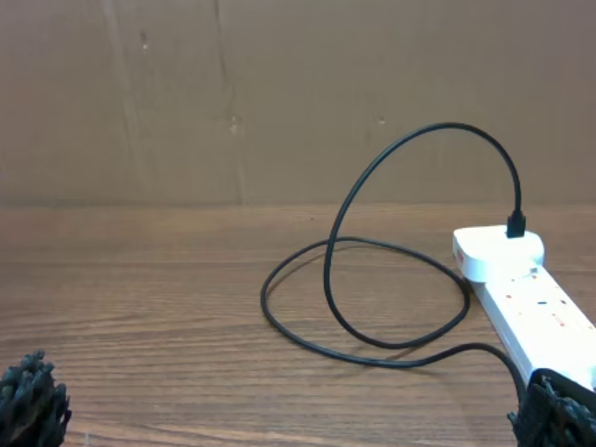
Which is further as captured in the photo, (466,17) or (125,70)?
(125,70)

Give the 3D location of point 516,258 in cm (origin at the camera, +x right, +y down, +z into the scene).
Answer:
(18.2, 2.9, 38.6)

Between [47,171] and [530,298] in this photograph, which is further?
[47,171]

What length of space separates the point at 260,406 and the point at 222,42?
0.425 metres

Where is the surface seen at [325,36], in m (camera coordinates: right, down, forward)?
(0.033, -0.219, 0.544)

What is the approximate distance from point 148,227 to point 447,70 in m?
0.417

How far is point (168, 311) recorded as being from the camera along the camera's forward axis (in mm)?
437

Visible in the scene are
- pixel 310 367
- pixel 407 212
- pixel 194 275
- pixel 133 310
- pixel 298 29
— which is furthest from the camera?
pixel 407 212

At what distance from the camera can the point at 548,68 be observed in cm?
52.2

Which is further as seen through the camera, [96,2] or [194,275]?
[96,2]

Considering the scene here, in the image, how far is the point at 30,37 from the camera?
59.6 centimetres

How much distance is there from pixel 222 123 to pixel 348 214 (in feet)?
0.663

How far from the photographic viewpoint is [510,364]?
327 millimetres

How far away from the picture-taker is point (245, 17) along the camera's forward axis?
0.547m

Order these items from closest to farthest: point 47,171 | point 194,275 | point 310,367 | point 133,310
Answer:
point 310,367 → point 133,310 → point 194,275 → point 47,171

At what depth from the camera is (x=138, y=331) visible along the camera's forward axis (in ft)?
1.350

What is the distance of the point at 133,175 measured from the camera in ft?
2.165

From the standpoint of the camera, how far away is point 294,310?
42.5 centimetres

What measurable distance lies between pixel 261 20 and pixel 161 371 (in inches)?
15.90

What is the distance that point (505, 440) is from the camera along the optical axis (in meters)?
0.288

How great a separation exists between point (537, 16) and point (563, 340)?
363mm

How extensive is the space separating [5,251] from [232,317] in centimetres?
34.4

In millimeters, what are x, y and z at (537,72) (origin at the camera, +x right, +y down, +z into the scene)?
(274, -173, 526)
